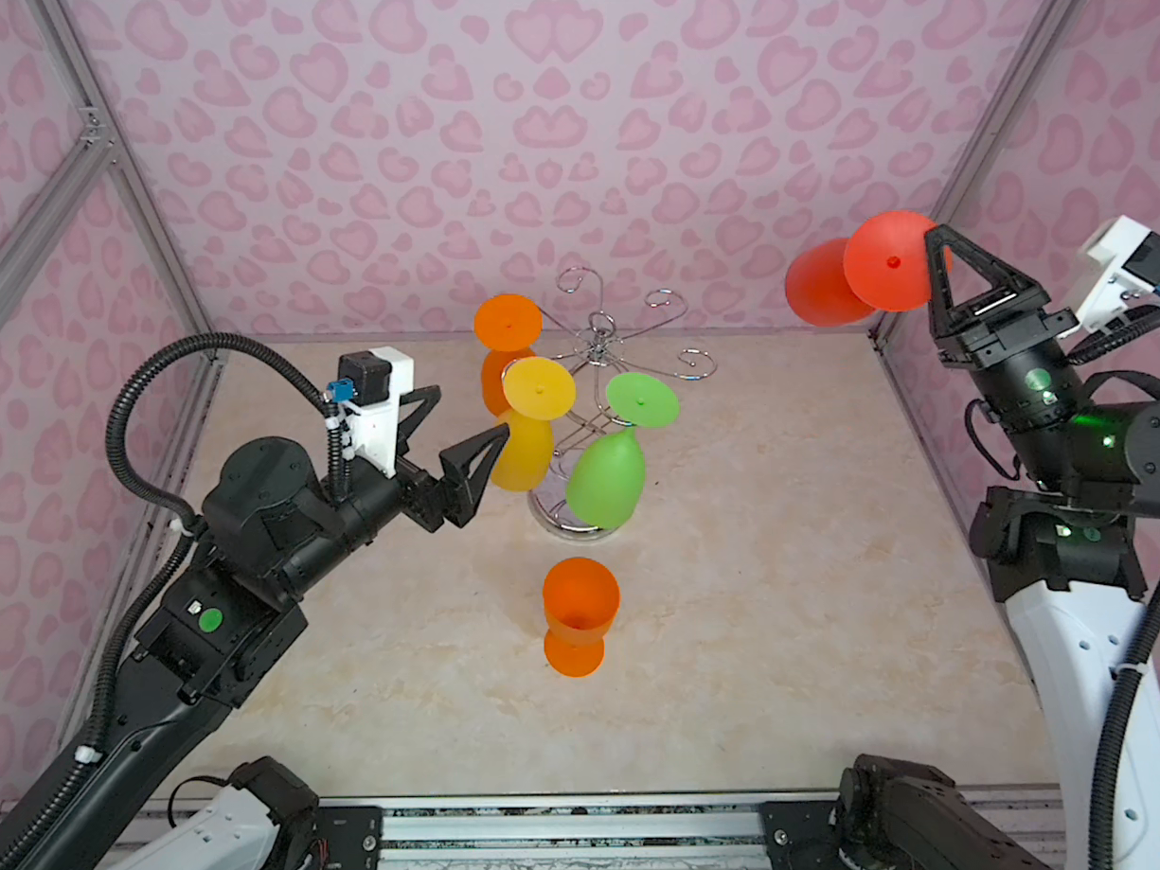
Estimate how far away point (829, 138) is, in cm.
99.6
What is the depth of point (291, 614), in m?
0.473
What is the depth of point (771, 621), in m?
0.910
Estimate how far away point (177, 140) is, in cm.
97.8
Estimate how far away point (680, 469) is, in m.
1.060
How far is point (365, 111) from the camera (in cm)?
96.2
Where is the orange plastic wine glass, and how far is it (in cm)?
(580, 595), 76.8 cm
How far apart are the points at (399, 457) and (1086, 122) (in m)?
0.905
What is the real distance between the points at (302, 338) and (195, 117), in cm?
40.8
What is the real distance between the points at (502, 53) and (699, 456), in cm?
63.1
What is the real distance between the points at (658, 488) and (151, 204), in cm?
85.2
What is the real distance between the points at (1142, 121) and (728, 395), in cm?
58.2
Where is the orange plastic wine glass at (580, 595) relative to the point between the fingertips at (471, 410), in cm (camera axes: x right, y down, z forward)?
11.0, 20.4, 15.7
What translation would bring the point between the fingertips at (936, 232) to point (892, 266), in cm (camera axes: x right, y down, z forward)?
-2.8, 2.4, 0.8
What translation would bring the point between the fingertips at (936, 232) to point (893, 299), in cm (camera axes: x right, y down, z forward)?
-2.8, 4.9, 0.8
